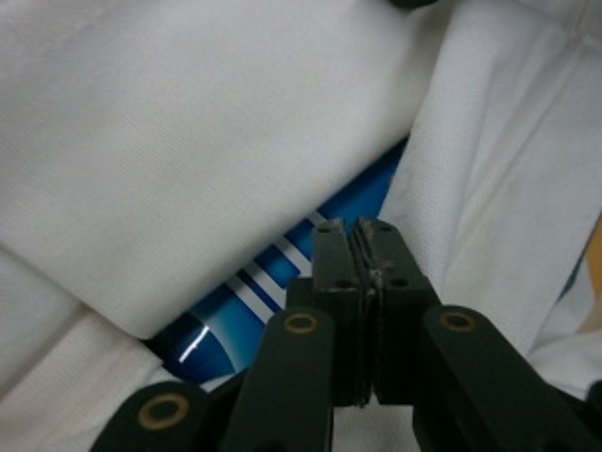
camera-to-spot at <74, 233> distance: 11.2 centimeters
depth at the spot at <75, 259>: 11.2 centimeters
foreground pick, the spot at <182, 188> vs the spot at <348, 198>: the spot at <182, 188>
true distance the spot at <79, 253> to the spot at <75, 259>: 0.2 centimeters
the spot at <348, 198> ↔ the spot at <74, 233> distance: 7.4 centimeters
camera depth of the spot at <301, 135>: 11.3 centimeters
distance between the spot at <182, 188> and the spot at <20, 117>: 5.3 centimeters
